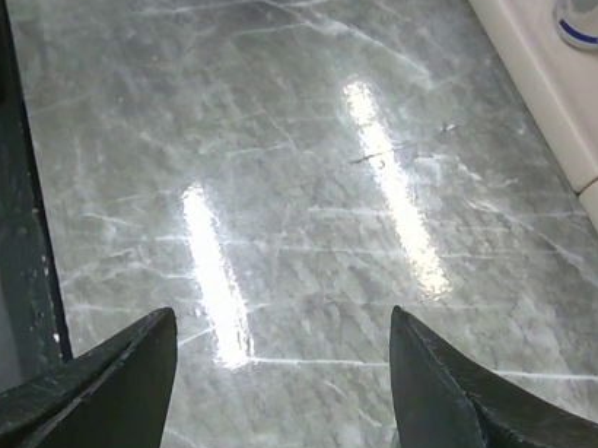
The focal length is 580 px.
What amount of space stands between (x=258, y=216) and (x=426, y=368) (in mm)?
321

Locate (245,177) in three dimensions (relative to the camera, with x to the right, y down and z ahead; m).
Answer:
(-0.039, -0.034, 0.428)

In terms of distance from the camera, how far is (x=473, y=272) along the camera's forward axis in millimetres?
377

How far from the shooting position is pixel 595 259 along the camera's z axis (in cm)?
36.6

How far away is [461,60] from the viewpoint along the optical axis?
425mm

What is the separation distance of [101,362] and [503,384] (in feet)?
0.23

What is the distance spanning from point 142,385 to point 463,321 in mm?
290

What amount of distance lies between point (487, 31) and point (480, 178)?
0.362ft

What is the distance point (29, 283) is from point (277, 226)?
194 millimetres

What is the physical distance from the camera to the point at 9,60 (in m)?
0.50

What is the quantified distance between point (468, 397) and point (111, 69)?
1.508 ft

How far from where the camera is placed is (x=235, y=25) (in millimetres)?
470

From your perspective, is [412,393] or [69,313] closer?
[412,393]

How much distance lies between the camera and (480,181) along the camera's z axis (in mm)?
395

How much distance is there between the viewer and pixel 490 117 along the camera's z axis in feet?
1.34

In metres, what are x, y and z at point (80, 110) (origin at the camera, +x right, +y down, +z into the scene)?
(-0.178, -0.093, 0.473)

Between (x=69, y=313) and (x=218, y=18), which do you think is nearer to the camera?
(x=69, y=313)

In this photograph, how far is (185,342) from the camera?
0.40 meters

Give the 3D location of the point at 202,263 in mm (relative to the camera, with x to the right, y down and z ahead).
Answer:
(-70, 29, 413)

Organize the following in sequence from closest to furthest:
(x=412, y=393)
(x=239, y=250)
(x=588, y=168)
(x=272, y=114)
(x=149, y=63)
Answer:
(x=412, y=393), (x=588, y=168), (x=239, y=250), (x=272, y=114), (x=149, y=63)

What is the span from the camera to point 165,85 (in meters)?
0.47

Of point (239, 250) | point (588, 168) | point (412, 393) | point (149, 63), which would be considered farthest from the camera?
point (149, 63)

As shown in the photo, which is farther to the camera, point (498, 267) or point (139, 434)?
point (498, 267)
